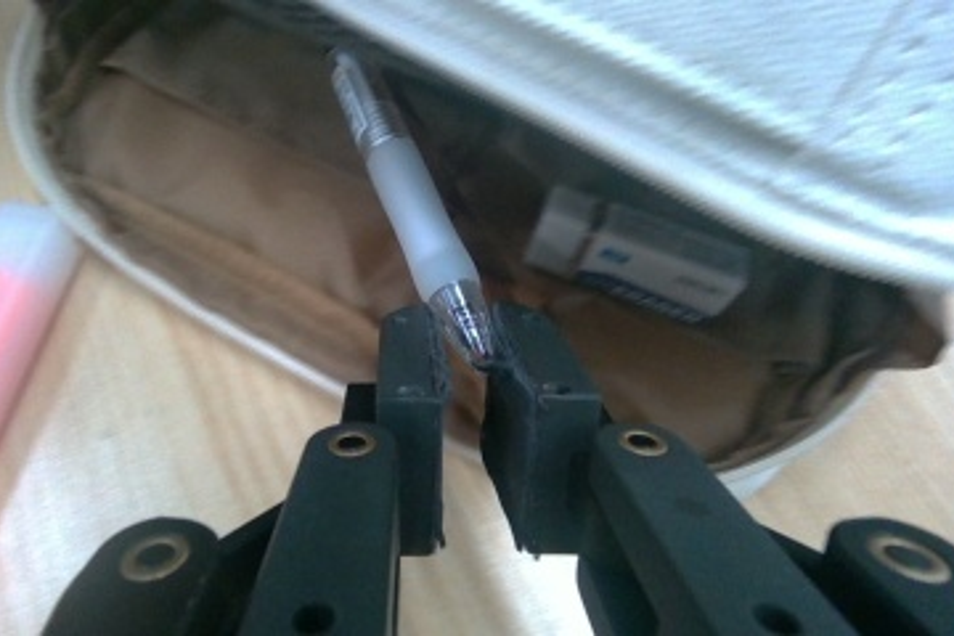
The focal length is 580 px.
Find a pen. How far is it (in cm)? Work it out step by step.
Pixel: (404, 200)
Endpoints: (391, 218), (438, 195)
Apparent size = sqrt((438 - 391)**2 + (218 - 195)**2) = 52 px
Real size ~ 1.0 cm
Depth = focal length * real size / apparent size = 580 * 1.0 / 52 = 11.2 cm
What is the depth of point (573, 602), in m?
0.116
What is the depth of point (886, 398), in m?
0.134
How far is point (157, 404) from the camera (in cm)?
13.4
